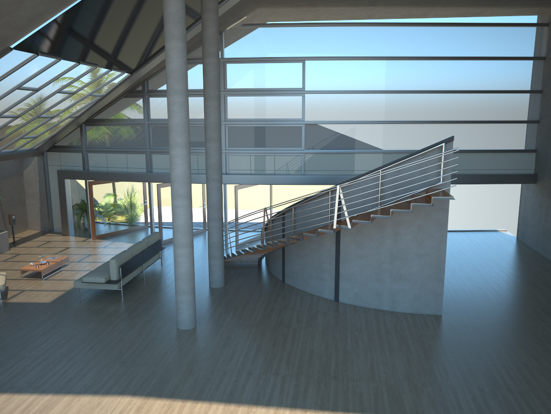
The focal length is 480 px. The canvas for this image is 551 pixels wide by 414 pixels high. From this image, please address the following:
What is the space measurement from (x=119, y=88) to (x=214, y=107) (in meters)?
4.78

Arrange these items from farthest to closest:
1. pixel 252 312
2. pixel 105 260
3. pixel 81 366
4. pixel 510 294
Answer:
1. pixel 105 260
2. pixel 510 294
3. pixel 252 312
4. pixel 81 366

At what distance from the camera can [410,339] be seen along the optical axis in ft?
28.6

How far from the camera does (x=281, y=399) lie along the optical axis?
6886 mm

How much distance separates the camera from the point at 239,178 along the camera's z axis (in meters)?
14.7

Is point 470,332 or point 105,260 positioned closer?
point 470,332

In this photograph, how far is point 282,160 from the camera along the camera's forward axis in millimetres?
14748

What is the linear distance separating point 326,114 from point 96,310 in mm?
8484

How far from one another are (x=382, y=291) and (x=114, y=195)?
33.8ft

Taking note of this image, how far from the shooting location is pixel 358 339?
8.72m

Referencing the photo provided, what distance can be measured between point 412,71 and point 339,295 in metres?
7.56

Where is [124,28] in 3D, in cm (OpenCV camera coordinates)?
(-326, -385, 1029)

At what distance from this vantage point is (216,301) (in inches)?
416

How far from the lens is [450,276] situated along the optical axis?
12.2 metres

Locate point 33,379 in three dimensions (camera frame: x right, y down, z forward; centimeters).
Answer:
(-377, 268, 743)

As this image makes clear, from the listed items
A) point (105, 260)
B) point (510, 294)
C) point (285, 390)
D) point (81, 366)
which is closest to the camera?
point (285, 390)

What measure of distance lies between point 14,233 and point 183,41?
10568mm

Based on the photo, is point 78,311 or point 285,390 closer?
point 285,390

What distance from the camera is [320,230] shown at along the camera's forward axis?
912 centimetres

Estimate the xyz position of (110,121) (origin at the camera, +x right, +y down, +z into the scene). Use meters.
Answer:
(-5.34, -2.76, 15.46)

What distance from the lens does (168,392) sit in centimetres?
707

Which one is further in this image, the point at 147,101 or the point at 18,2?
the point at 147,101

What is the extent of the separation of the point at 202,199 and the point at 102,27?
7.92 metres
